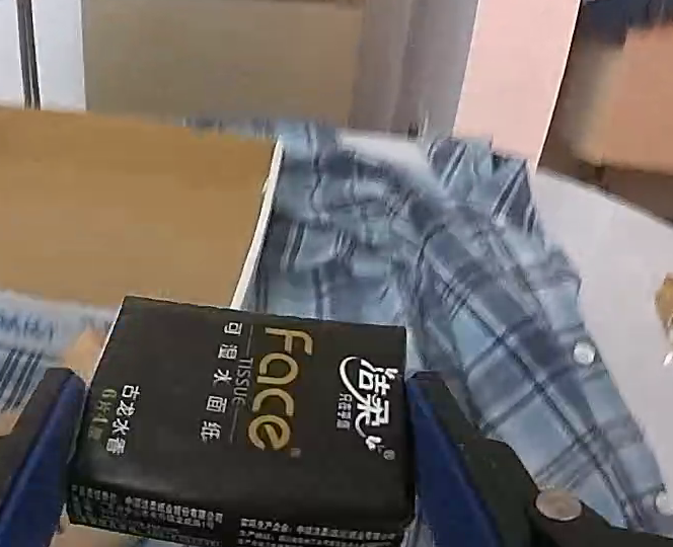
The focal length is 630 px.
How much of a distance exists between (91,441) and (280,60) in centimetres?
109.9

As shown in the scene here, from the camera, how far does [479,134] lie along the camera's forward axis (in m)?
1.358

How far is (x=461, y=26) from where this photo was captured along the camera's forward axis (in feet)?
4.152

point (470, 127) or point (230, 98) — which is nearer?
point (230, 98)

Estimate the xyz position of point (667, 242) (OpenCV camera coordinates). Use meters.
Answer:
(0.278, -0.020, 0.468)

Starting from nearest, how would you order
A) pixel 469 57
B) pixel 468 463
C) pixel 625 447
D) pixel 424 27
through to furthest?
pixel 468 463 < pixel 625 447 < pixel 469 57 < pixel 424 27

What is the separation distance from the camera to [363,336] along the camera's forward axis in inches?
5.11

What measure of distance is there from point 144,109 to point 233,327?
111.9cm

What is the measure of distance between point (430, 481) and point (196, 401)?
4.5cm

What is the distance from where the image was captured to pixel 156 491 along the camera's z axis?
9.8 centimetres

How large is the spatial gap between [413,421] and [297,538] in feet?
0.098

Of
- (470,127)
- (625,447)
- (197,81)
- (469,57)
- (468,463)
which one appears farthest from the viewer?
(470,127)

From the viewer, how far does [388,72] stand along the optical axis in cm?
170.2

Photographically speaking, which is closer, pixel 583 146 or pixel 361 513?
pixel 361 513

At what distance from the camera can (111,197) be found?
0.386m

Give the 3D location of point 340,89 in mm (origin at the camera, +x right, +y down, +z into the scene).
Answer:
(12, -351, 1165)

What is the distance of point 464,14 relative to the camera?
4.077 ft

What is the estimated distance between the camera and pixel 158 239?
1.182ft

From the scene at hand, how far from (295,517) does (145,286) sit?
0.248m

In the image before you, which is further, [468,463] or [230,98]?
[230,98]

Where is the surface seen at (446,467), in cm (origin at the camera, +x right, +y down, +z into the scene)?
(1.8, 3.1, 9.6)

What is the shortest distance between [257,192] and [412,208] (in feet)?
0.377

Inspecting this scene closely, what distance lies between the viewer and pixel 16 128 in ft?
1.304
